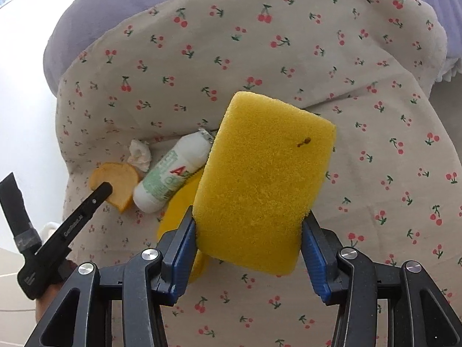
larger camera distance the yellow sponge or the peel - The peel.
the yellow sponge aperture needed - 5 cm.
